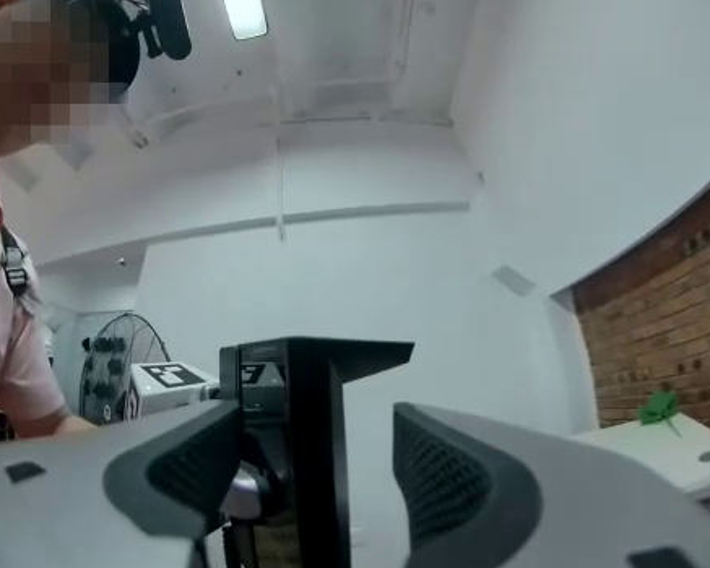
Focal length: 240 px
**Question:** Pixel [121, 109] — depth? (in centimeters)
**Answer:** 124.7 centimeters

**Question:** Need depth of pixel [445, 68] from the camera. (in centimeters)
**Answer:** 147.8 centimeters

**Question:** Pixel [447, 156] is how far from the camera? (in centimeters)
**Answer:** 167.9 centimeters

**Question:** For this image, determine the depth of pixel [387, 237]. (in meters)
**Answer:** 1.439 meters

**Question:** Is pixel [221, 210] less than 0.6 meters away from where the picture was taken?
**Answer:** no

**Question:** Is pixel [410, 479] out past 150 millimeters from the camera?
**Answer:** no

